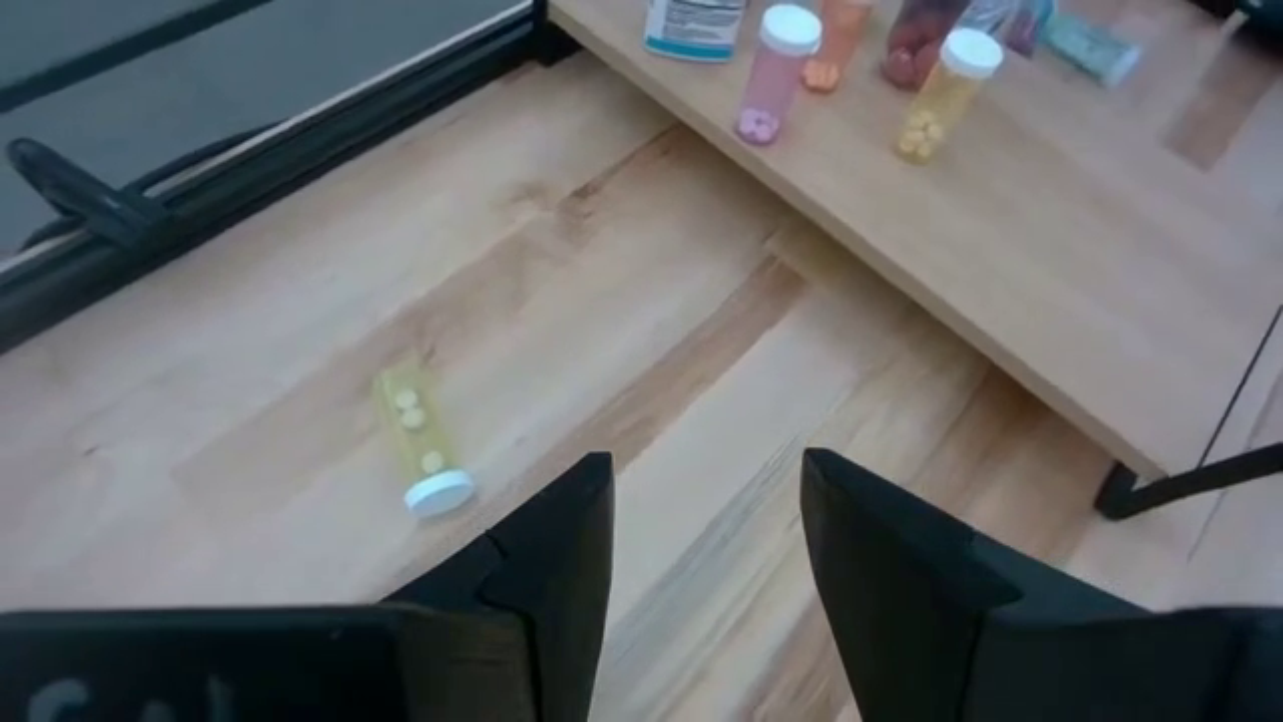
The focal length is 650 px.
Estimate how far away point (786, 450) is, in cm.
30.5
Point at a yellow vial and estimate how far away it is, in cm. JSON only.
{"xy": [969, 63], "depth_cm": 28.4}
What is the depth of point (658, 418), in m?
0.304
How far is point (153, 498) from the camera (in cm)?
26.2
